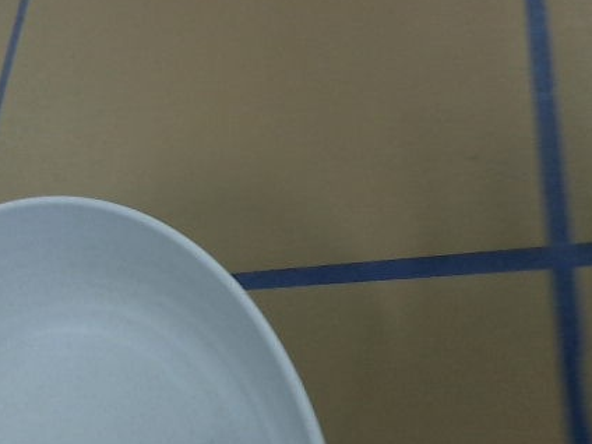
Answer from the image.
From this vantage point, how far off is pixel (352,150)? (Unit: cm) Use a full sentence. Relative to the camera, pixel (352,150) sits at a depth of 33.7 cm.
How far off is pixel (352,150) from pixel (20,120)? (Unit: cm) Use a full sentence. The Euclidean distance from pixel (20,120) to pixel (352,150) measures 28.1 cm.
i need the depth for pixel (501,200)
(Unit: cm) Use a full sentence. Pixel (501,200) appears at a camera distance of 29.3 cm.
Checking: how far is pixel (20,120) from my camera right now? (Unit: cm) Use a full sentence. Along the camera's viewing axis, pixel (20,120) is 48.4 cm out.
